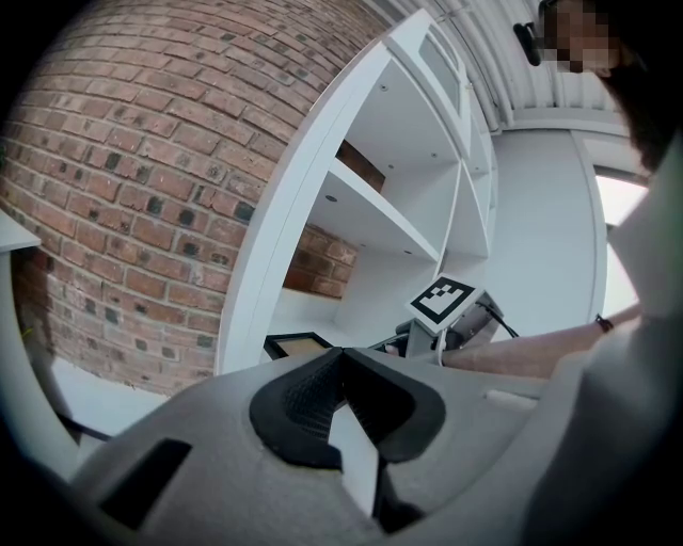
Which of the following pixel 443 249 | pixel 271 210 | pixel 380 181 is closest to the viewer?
pixel 271 210

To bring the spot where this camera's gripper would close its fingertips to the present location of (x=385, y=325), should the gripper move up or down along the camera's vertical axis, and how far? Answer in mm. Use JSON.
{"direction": "down", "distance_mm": 62}

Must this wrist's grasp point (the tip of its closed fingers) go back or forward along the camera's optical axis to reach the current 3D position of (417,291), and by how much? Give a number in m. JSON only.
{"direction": "forward", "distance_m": 0.176}

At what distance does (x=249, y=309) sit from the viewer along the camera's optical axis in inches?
4.29

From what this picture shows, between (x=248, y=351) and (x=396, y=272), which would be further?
(x=396, y=272)

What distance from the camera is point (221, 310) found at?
34.2 cm

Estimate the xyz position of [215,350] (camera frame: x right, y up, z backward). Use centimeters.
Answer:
(-34.3, -21.7, -34.3)

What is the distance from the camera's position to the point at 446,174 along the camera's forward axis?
290 mm

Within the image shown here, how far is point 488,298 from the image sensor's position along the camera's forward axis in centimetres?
10.8

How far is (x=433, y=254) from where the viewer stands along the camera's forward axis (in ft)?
0.851

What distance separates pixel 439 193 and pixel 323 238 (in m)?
0.321

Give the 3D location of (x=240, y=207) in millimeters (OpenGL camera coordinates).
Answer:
(-234, 147, -324)

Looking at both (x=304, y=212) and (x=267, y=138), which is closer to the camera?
(x=304, y=212)

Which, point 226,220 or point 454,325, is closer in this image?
point 454,325

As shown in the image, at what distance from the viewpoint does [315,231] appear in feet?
1.469

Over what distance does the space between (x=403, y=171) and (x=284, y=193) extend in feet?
1.346

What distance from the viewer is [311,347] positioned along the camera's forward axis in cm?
25.5

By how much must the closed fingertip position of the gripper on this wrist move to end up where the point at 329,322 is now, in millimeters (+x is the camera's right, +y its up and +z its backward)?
(-42, -91, -321)

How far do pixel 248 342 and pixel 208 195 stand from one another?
0.355m

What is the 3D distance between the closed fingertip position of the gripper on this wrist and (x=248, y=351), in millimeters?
86

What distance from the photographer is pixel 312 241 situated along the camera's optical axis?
44.9cm

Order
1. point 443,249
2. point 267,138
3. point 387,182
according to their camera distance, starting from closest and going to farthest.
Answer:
point 443,249
point 267,138
point 387,182

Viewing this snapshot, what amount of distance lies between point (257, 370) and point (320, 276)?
1.377 feet

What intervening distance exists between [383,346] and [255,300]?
132 mm

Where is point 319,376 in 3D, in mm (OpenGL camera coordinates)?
(-12, -58, -77)

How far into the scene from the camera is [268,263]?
0.111 m

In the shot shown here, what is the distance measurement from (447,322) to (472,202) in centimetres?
49.0
